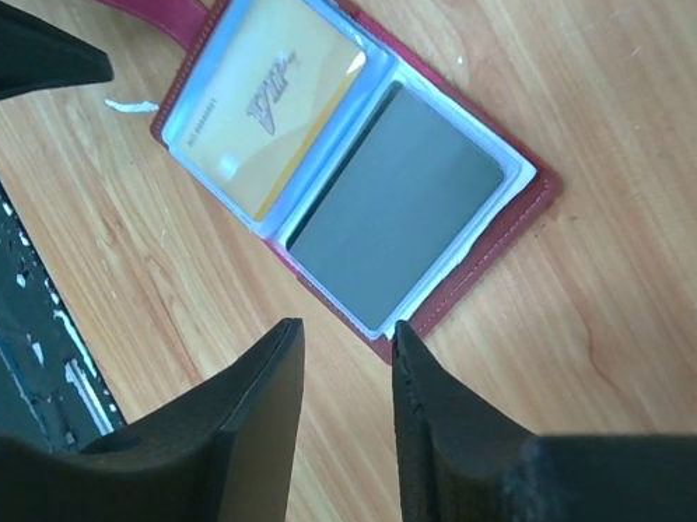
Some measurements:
The gap from the gripper tips to the card holder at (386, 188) is around 9.6 cm.
With the gripper as reference, the gold card sits to the left.
Looking through the camera, the gold card is about 23.7 cm away.
